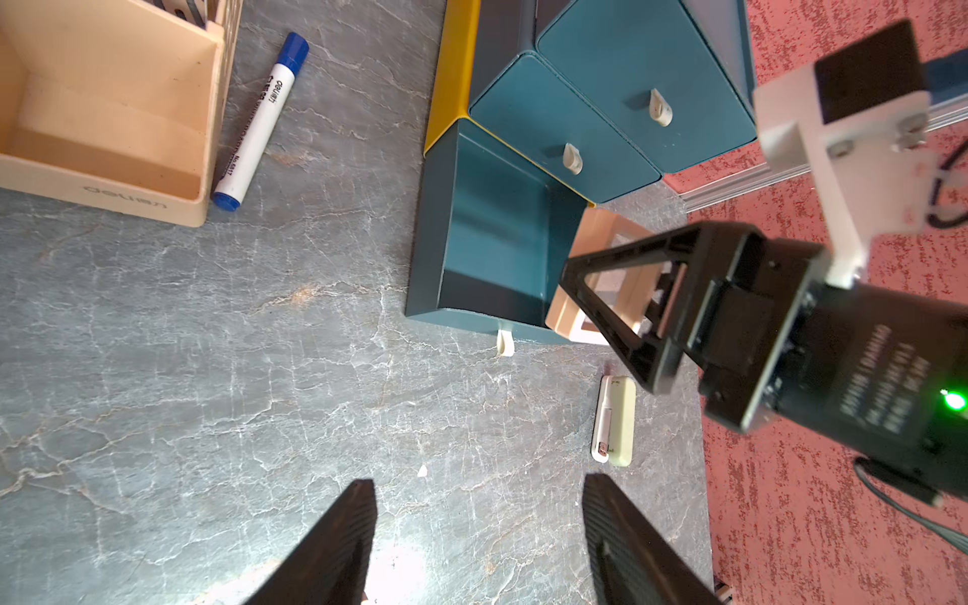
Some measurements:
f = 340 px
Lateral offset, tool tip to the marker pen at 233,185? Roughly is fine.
From here, 16 centimeters to the left.
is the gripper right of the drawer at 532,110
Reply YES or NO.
NO.
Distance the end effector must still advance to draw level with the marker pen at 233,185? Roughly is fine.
The marker pen at 233,185: 17 centimeters.
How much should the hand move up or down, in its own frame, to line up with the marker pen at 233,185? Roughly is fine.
You'd move 5 centimeters up.
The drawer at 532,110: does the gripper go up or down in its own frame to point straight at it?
Move the gripper up.
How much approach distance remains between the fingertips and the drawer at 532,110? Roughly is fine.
Approx. 25 centimeters.
